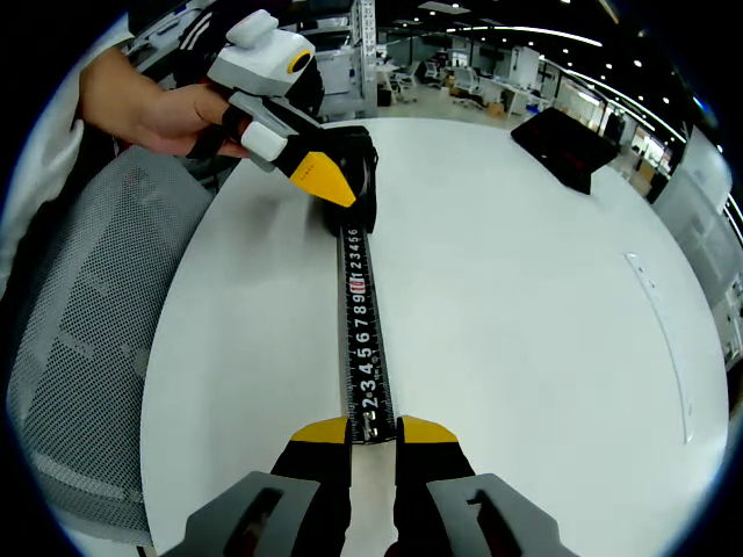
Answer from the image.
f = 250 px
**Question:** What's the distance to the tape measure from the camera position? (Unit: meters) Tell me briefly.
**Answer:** Measured from the camera, the tape measure is 0.121 m away.

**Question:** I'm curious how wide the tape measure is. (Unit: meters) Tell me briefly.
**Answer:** The tape measure has a width of 0.022 m.

